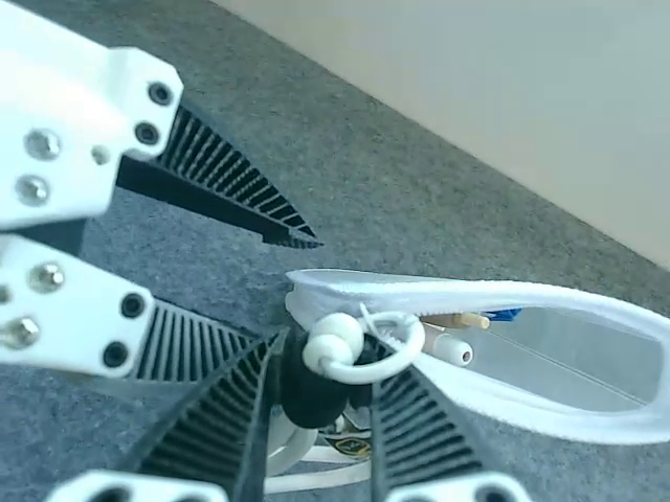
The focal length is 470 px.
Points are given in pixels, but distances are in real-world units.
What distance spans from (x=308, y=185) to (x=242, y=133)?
0.273ft

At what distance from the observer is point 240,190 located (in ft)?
0.451

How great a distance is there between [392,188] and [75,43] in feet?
1.139

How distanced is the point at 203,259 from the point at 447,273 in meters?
0.188

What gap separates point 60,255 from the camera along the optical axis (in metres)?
0.088

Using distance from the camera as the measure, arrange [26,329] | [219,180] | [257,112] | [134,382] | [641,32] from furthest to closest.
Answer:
1. [257,112]
2. [641,32]
3. [219,180]
4. [134,382]
5. [26,329]

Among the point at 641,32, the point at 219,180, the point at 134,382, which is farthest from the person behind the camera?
the point at 641,32

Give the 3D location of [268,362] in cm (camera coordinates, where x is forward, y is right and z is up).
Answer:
(10.8, -1.8, -2.5)

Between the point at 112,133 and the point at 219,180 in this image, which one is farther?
the point at 219,180

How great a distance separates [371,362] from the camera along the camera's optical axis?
10.6 centimetres

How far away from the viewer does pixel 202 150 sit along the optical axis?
0.128 m

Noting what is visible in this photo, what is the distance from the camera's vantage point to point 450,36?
453 mm

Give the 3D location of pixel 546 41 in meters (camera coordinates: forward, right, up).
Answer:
(0.411, 0.173, 0.182)

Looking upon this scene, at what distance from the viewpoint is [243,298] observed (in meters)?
0.314

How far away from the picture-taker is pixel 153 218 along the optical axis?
0.337 m

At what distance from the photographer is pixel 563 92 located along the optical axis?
0.428m

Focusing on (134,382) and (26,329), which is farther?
(134,382)

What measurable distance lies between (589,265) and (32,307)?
1.483ft

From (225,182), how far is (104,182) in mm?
41

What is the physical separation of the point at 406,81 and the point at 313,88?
0.331ft

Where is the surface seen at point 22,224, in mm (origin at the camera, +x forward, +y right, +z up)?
(83, -57, 5)

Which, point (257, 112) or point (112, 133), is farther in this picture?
point (257, 112)

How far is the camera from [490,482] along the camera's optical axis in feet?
0.239
